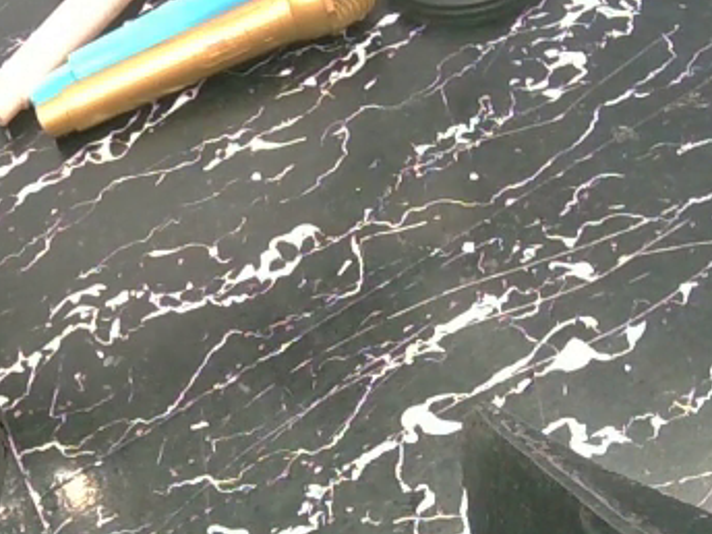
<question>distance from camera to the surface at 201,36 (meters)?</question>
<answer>Somewhere near 0.528 meters.</answer>
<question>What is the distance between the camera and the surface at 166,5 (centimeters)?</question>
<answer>Depth: 55.3 centimeters.</answer>
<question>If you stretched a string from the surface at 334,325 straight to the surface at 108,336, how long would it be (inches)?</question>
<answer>Roughly 5.0 inches.</answer>
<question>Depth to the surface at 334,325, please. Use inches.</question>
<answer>Estimated at 16.5 inches.</answer>
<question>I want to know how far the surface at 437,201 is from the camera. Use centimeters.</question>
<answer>It's roughly 45.7 centimeters from the lens.</answer>
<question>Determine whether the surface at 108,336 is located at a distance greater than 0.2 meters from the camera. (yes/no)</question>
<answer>Yes</answer>
